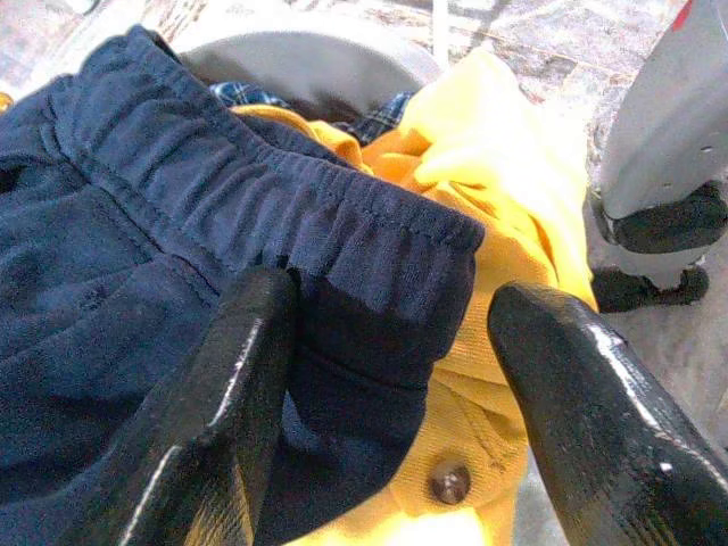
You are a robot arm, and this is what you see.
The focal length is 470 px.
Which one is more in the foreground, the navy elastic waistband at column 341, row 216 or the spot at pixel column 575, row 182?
The navy elastic waistband at column 341, row 216 is closer to the camera.

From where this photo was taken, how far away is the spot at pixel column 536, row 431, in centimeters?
About 8.2 centimeters.

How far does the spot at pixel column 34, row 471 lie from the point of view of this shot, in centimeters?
9.3 centimeters, roughly.

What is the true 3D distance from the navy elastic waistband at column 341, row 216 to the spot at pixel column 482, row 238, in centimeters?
I get 3.3 centimeters.

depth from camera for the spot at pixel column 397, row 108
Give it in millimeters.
The depth is 254 millimeters.

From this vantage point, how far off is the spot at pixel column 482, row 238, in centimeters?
About 10.7 centimeters from the camera.

